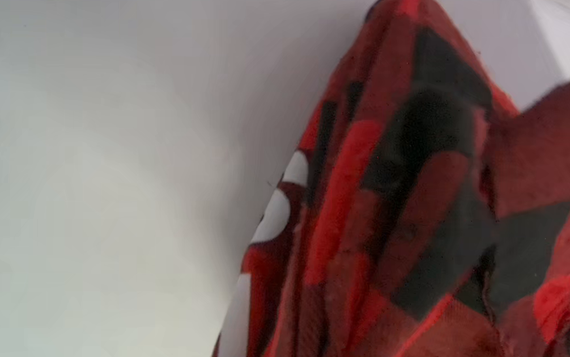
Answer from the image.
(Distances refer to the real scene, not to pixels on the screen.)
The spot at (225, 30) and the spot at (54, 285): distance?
10.1 cm
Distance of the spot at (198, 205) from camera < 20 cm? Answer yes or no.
yes
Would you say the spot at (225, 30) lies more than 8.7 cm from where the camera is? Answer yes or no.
yes
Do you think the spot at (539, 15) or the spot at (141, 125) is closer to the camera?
the spot at (141, 125)
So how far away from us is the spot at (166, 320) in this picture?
14.7 cm
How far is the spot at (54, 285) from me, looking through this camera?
13.4 cm
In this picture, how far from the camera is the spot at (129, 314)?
14.2 cm
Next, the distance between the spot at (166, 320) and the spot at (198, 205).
4.3 cm
